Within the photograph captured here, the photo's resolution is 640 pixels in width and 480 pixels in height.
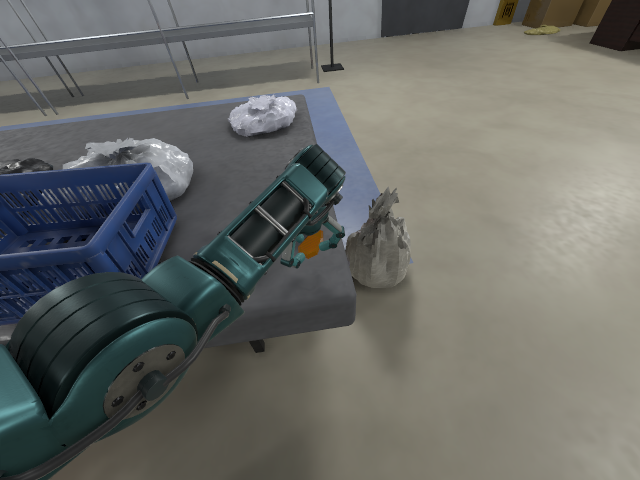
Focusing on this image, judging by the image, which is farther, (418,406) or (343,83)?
(343,83)

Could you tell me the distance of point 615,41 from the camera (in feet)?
12.093

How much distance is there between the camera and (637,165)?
1.898 meters

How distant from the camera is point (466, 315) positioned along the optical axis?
1.225 metres

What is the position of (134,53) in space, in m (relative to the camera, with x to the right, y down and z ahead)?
(-3.365, -3.383, 4.937)

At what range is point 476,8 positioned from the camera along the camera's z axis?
201.35 inches

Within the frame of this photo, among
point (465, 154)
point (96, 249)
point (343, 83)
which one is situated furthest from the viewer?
point (343, 83)

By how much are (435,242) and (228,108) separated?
129.0 cm

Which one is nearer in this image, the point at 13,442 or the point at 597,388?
the point at 13,442

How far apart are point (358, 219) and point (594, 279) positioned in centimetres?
119.3

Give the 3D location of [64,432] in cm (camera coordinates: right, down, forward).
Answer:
(-14.3, 10.8, 15.2)

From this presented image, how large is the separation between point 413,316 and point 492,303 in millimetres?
375

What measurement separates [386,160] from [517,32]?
493.3 centimetres

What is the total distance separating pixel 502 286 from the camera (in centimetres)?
131.4

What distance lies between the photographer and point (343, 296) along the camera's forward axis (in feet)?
1.797

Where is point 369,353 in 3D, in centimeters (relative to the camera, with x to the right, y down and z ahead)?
(20.7, 47.5, 114.0)

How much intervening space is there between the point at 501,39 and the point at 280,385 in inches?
239.89

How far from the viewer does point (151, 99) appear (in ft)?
11.969

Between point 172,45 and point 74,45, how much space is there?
2.234m

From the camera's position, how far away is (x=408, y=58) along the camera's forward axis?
13.555ft

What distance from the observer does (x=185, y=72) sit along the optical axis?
4489 millimetres

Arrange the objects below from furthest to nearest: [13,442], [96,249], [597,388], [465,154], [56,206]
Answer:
1. [465,154]
2. [597,388]
3. [56,206]
4. [96,249]
5. [13,442]

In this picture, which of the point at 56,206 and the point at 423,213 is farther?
the point at 423,213
